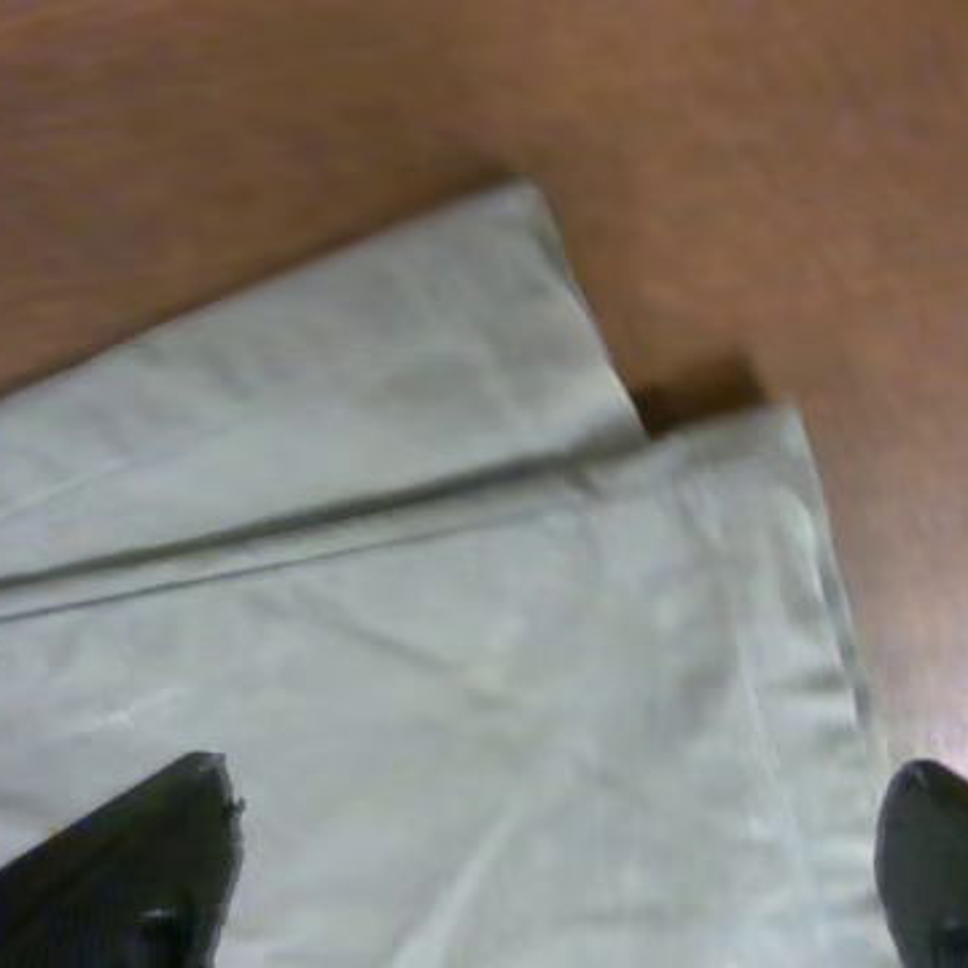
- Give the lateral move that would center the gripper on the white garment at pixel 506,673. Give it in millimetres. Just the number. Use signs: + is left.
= +10
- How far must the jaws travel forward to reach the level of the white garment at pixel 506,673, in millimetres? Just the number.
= 71
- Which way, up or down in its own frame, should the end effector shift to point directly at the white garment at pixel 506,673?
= down
